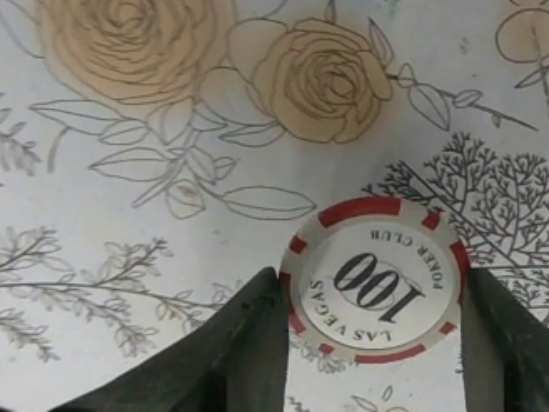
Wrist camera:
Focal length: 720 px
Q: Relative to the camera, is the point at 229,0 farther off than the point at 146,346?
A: No.
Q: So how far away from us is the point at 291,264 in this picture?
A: ~0.151 m.
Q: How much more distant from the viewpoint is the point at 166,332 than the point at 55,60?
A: ~0.026 m.
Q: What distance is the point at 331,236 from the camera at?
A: ~0.147 m.
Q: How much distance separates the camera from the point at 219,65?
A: ~0.153 m.
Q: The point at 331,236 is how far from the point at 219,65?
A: ~0.042 m.
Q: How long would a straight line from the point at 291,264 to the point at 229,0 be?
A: ~0.055 m.
